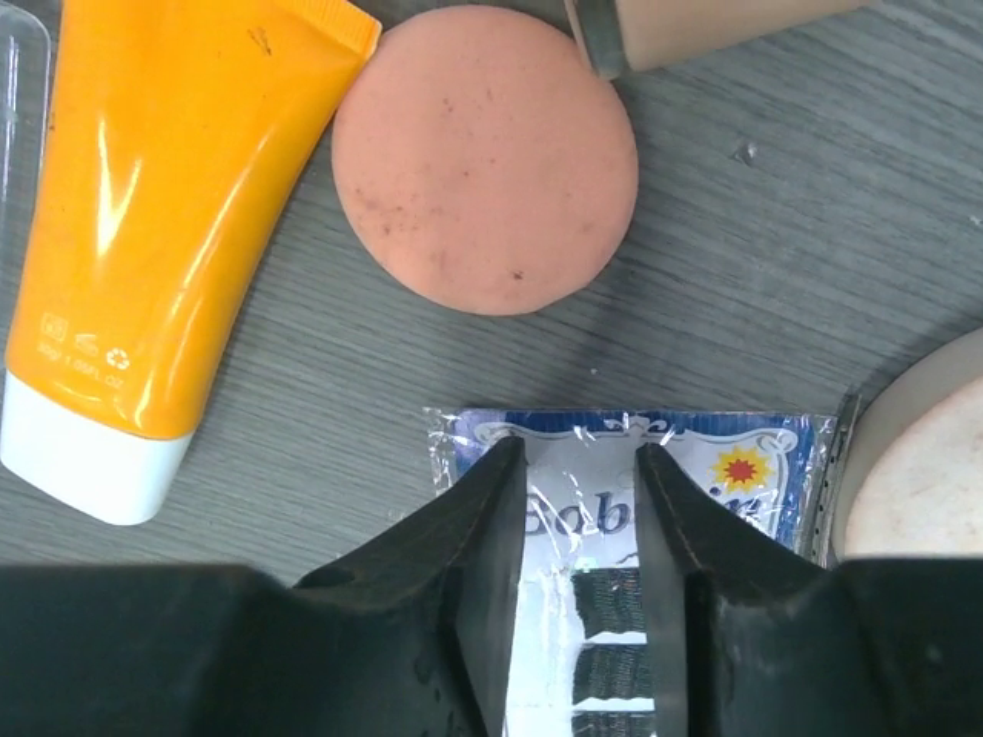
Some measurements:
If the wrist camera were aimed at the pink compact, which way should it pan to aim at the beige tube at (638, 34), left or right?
right
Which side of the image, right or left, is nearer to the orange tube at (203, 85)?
left
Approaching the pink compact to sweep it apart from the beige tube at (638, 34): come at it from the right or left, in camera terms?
right
